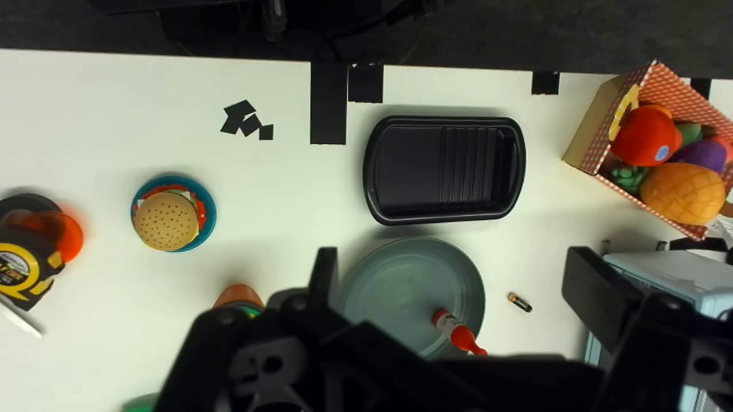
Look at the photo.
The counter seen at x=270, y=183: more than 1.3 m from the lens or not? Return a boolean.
false
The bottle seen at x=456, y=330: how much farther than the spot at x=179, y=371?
roughly 0.494 m
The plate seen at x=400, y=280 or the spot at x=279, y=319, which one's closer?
the spot at x=279, y=319
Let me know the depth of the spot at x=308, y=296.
roughly 0.120 m
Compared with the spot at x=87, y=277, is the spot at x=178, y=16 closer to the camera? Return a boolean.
false
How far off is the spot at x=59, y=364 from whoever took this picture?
roughly 0.549 m
